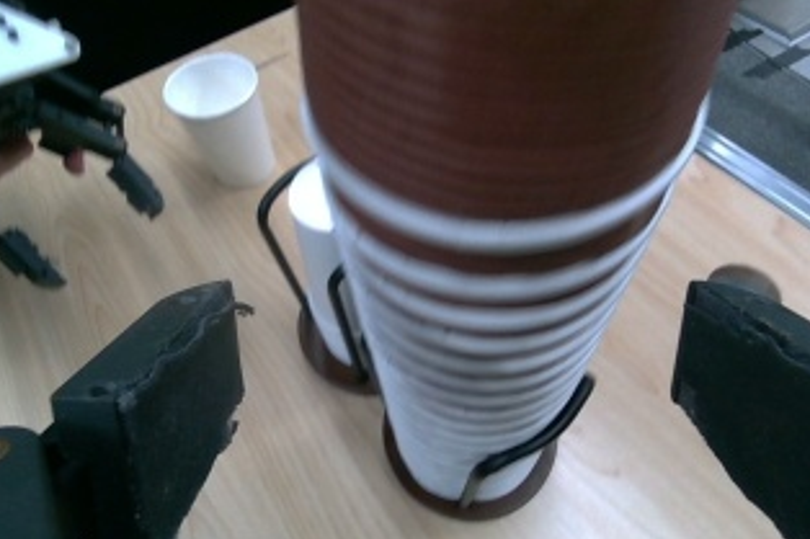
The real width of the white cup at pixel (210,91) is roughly 5.8 cm.
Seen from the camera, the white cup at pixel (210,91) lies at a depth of 47.2 cm.
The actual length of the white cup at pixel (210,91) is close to 10.6 cm.
